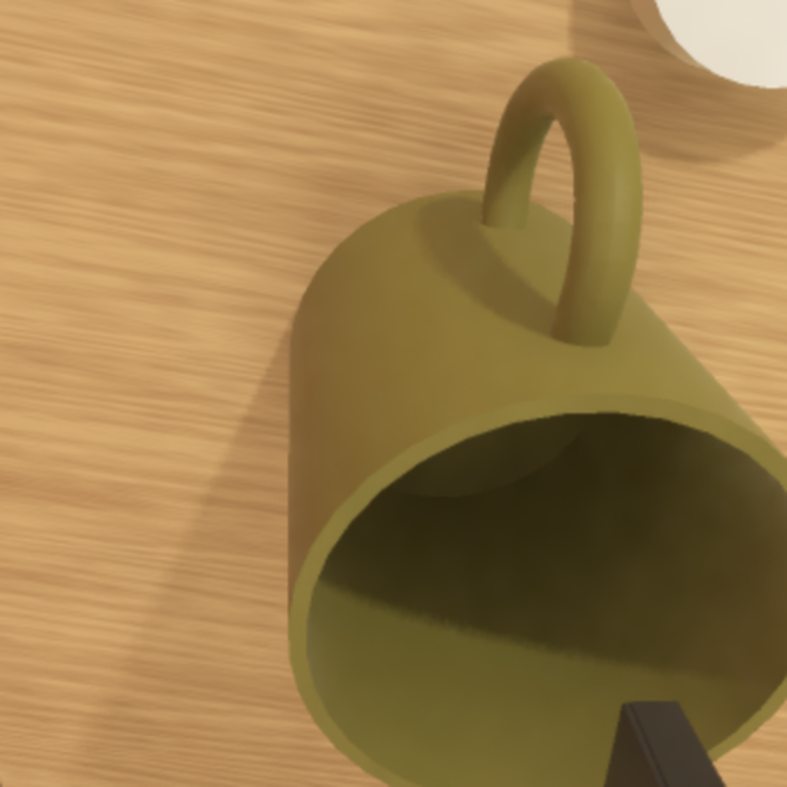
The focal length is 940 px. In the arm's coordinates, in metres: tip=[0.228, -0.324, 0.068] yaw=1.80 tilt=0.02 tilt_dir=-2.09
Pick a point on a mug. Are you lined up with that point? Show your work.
Mug: at (542, 521)
Going straight down, the gripper lands at: (300, 586)
Error right in the image ~ 0.063 m
Error up in the image ~ -0.046 m, ignoring height (the point only appears above the landing spot because of the viewpoint)
Image right, in the arm's axes = (cos(yaw), sin(yaw)) = (cos(1.80), sin(1.80)) = (-0.227, 0.974)
Image up, in the arm's axes = (-sin(yaw), cos(yaw)) = (-0.974, -0.227)
Move = error right * image right + error up * image up = 0.063 * (-0.227, 0.974) + (-0.046) * (-0.974, -0.227) = (0.031, 0.072) m
Target = tip + move = (0.228, -0.324) + (0.031, 0.072) = (0.259, -0.252) m
Length of the move = sqrt(0.031**2 + 0.072**2) = 0.078 m
Lined up (within 0.02 m)? 0.078 >= 0.02, so no
